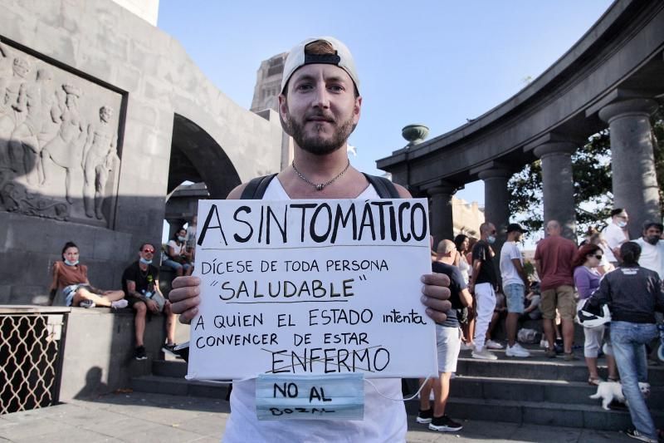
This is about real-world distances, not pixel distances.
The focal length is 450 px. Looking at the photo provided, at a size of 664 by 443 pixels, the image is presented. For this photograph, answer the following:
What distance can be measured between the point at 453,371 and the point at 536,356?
2960 millimetres

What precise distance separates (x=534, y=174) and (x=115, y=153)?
17226 mm

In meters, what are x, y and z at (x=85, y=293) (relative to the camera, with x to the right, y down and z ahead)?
(-4.18, 1.22, 7.70)

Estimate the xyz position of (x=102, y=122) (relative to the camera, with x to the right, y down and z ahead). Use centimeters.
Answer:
(-543, -234, 1074)

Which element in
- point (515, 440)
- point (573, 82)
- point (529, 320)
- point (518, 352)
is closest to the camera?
point (515, 440)

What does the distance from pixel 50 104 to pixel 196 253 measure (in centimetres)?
993

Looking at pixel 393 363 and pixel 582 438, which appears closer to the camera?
pixel 393 363

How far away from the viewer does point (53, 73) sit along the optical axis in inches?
386

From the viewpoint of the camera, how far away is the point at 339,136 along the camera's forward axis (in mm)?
1940

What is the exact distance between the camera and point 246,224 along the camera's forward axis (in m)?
1.81

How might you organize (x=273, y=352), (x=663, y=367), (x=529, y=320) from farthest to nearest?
(x=529, y=320), (x=663, y=367), (x=273, y=352)

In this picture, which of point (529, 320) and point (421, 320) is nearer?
point (421, 320)

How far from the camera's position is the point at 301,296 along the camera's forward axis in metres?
1.72

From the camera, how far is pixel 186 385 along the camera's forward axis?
7.60m

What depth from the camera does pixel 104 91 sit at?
10906 mm

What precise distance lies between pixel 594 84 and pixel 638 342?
8058mm

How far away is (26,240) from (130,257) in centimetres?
248

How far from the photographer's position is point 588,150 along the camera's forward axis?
1822cm

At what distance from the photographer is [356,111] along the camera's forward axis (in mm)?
2080

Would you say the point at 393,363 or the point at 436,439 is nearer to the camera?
the point at 393,363

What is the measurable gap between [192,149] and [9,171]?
6386 millimetres

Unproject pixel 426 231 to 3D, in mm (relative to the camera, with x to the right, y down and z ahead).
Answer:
(369, 39, 1778)

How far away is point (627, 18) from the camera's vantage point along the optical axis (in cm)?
977
